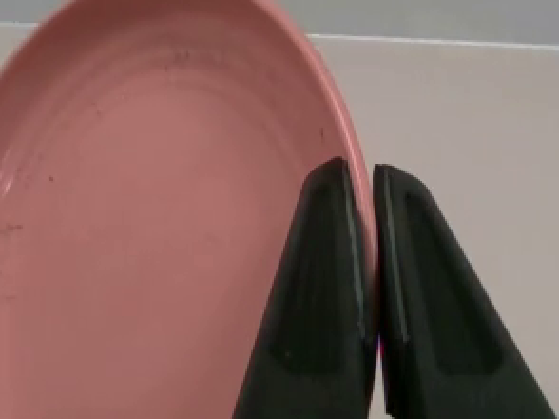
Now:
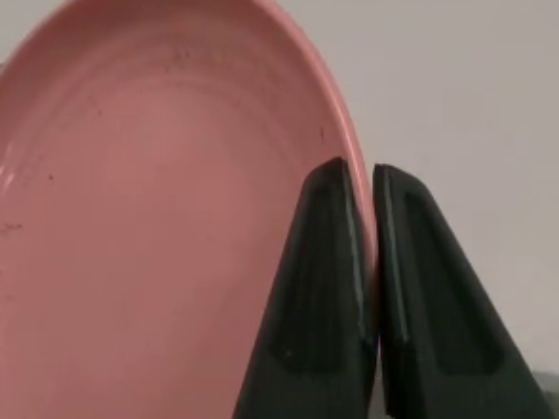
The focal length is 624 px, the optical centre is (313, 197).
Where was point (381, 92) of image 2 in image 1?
hidden
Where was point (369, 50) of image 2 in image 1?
hidden
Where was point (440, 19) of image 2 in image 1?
[413, 142]
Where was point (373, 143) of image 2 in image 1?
hidden
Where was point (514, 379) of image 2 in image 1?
on the gripper
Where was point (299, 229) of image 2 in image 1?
on the gripper
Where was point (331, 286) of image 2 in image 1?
on the gripper
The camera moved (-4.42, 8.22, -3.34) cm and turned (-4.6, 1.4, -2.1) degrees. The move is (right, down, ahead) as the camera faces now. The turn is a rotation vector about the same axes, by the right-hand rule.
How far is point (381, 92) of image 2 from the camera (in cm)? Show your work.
Match in image 1: hidden, so can't triangulate
Depth by eye ≈ 55.8 cm
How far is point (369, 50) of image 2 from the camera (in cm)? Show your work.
Match in image 1: hidden, so can't triangulate
Depth by eye ≈ 60.7 cm
